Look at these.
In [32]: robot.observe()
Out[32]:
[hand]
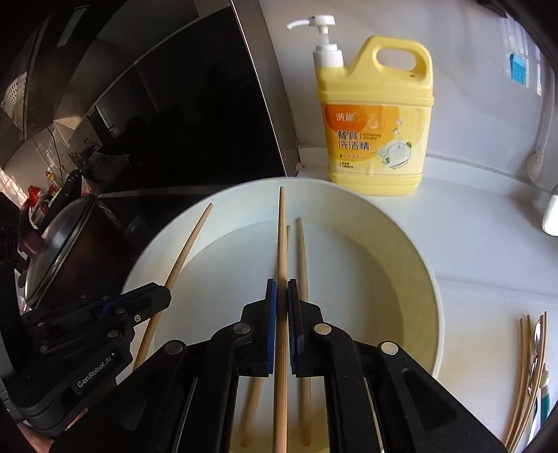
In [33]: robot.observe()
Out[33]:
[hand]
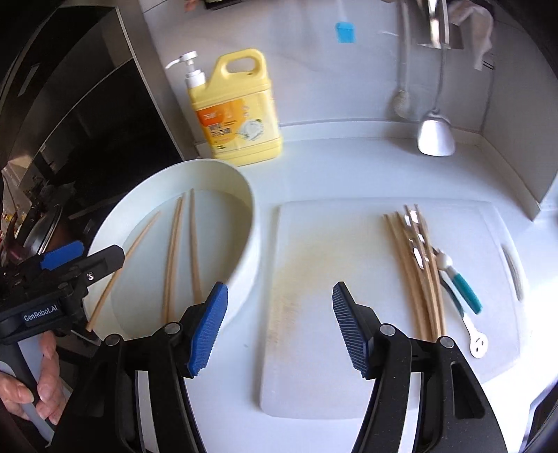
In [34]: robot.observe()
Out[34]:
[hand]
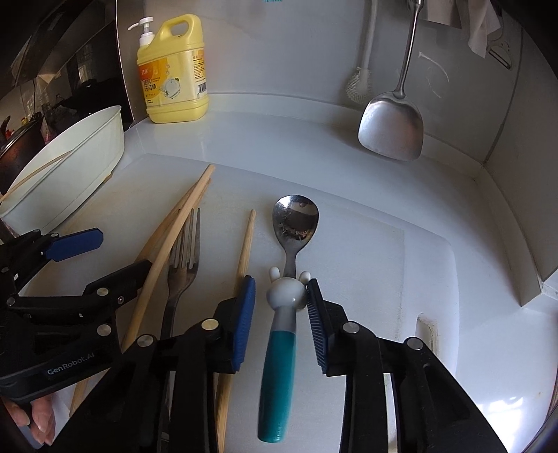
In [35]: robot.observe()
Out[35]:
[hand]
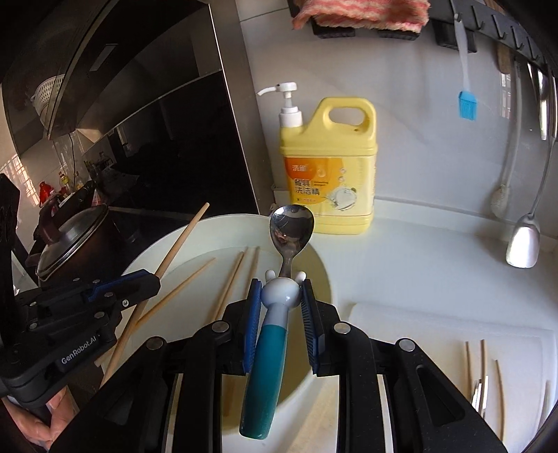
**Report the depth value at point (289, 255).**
Roughly 14.8 cm

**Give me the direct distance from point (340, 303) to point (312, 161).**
Roughly 19.3 cm

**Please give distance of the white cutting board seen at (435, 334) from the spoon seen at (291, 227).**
Roughly 21.1 cm

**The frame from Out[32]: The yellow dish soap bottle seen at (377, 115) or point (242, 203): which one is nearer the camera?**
The yellow dish soap bottle seen at (377, 115)

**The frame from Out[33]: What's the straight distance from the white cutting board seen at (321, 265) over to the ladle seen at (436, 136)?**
Roughly 35.6 cm

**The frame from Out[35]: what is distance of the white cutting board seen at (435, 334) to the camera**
Roughly 18.2 cm

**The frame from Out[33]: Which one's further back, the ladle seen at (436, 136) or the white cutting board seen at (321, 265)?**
The ladle

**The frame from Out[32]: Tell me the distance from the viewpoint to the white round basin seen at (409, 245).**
Roughly 14.7 cm

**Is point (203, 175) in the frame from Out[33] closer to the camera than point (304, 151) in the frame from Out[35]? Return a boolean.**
False

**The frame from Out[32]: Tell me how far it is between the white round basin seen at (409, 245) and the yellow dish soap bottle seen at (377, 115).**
Roughly 14.7 cm

